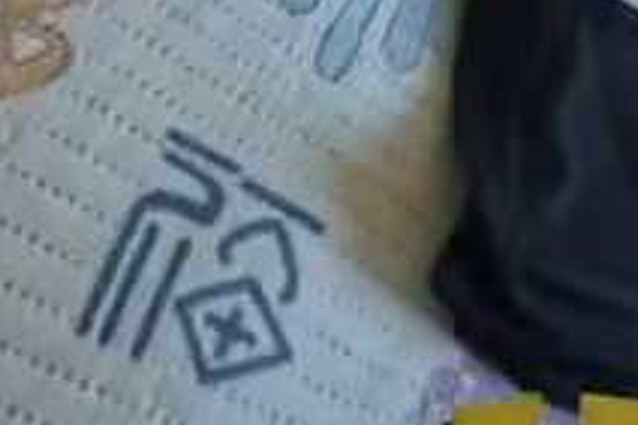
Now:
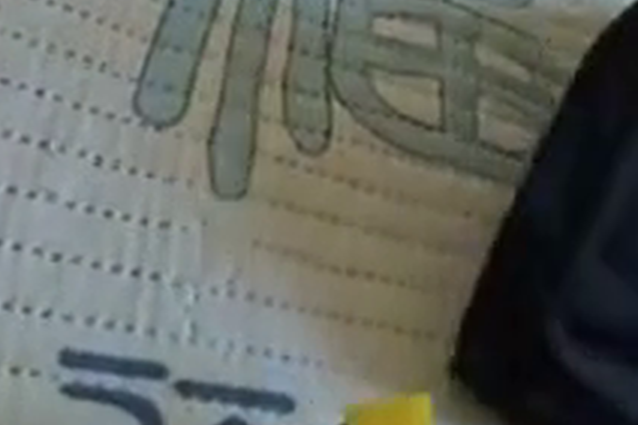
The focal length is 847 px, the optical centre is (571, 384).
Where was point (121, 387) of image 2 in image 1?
[204, 168]
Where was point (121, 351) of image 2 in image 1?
[213, 145]
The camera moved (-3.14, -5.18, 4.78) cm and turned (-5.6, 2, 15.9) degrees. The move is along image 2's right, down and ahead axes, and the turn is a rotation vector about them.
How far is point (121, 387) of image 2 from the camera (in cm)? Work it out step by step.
In image 1: (204, 168)
Lens distortion: too large to triangulate
Depth ≈ 17.1 cm
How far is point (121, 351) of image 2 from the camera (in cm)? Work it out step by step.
In image 1: (213, 145)
Lens distortion: too large to triangulate
Depth ≈ 17.3 cm
